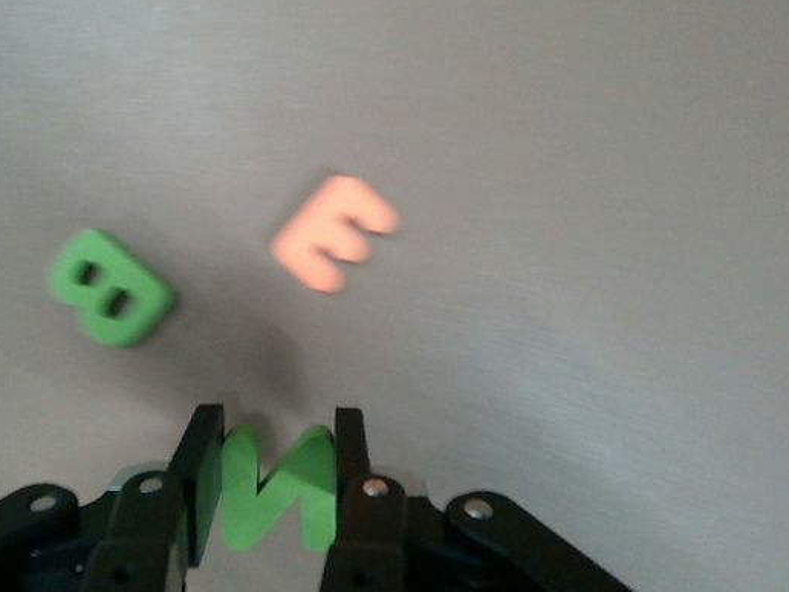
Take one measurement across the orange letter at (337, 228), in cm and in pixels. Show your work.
True span ~ 3.4 cm
Endpoints: (294, 276), (374, 189)
Apparent span = sqrt((374 - 294)**2 + (276 - 189)**2) = 118 px
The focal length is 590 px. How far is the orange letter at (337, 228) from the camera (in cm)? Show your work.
Depth = focal length * true span / apparent span = 590 * 3.4 / 118 = 17.0 cm
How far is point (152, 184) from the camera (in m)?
0.176
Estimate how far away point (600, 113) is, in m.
0.185
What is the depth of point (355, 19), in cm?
17.7
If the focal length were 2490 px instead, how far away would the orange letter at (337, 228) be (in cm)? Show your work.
Depth = focal length * true span / apparent span = 2490 * 3.4 / 118 = 71.7 cm
